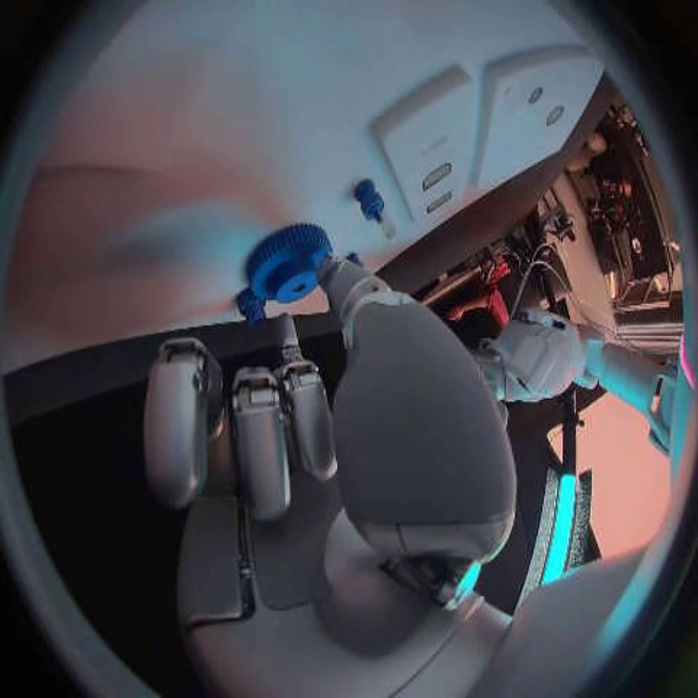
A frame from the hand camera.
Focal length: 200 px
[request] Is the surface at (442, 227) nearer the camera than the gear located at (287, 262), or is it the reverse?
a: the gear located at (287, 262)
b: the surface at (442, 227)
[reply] a
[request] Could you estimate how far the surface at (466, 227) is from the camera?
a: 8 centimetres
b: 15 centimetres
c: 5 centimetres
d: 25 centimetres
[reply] d
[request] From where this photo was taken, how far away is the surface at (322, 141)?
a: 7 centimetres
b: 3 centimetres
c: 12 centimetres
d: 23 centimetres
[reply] a
